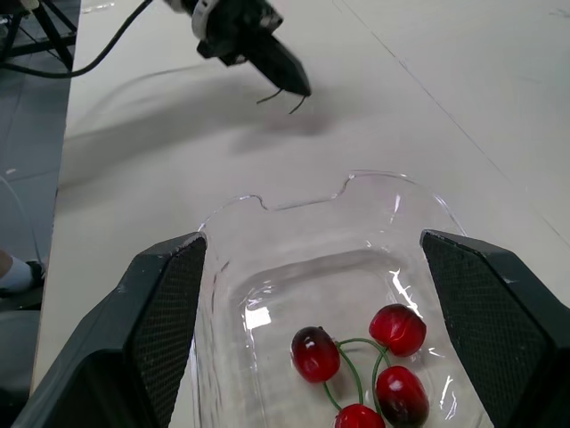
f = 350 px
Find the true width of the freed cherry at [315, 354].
1.1 inches.

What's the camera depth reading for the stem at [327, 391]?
8.3 inches.

